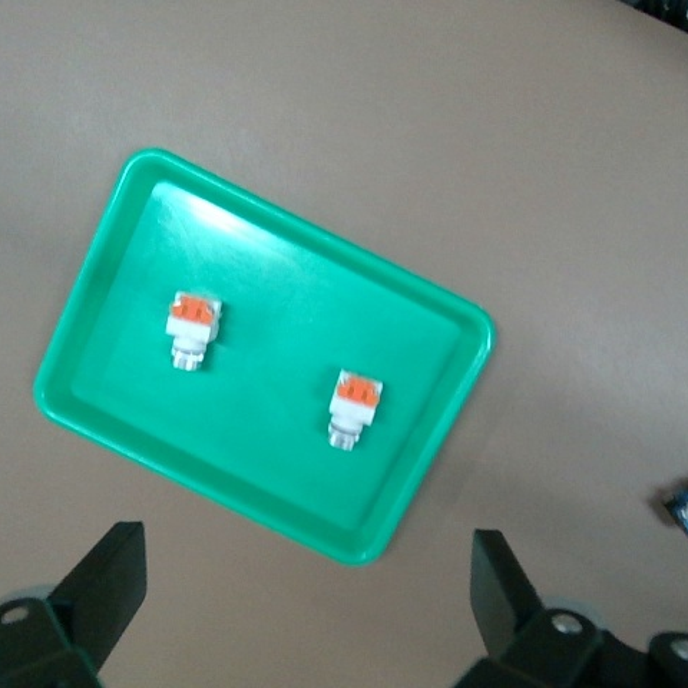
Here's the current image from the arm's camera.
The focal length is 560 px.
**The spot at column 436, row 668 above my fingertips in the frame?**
no

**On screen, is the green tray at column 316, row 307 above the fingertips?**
yes

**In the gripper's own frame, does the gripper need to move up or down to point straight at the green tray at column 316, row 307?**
up

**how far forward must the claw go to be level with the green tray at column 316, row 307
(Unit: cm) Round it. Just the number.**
33

